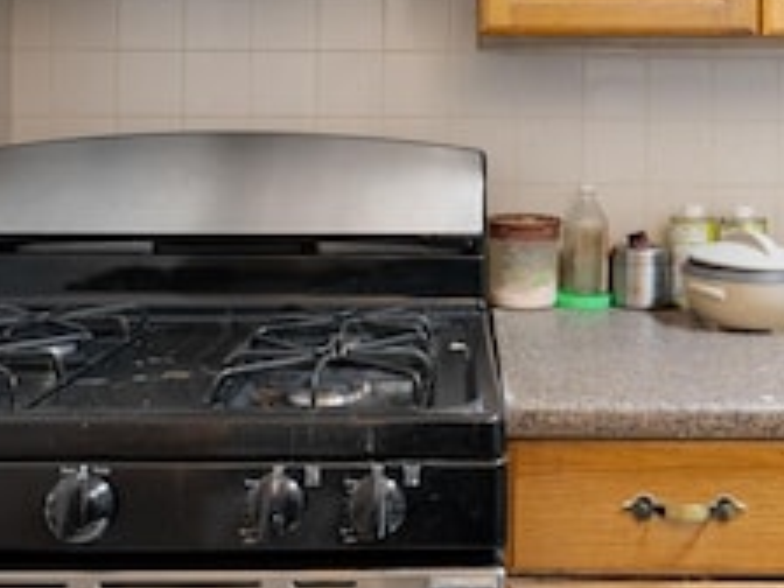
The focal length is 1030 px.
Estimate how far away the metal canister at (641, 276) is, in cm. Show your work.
Opposite edges: (641, 231), (641, 310)
Actual span ≈ 12.8 cm
Apparent span = 310 - 231 = 79 px
Depth = focal length × actual span / apparent span = 1030 × 12.8 / 79 = 166.9 cm
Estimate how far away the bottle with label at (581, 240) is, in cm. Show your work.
Opposite edges: (586, 185), (583, 309)
Actual span ≈ 20.3 cm
Apparent span = √((586 - 583)² + (309 - 185)²) = 124 px
Depth = focal length × actual span / apparent span = 1030 × 20.3 / 124 = 168.6 cm
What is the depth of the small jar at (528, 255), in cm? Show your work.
Opposite edges: (524, 212), (524, 310)
Actual span ≈ 15.7 cm
Apparent span = 310 - 212 = 98 px
Depth = focal length × actual span / apparent span = 1030 × 15.7 / 98 = 165.0 cm
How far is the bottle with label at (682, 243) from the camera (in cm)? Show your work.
Opposite edges: (713, 214), (671, 303)
Actual span ≈ 16.1 cm
Apparent span = √((713 - 671)² + (303 - 214)²) = 98 px
Depth = focal length × actual span / apparent span = 1030 × 16.1 / 98 = 169.2 cm
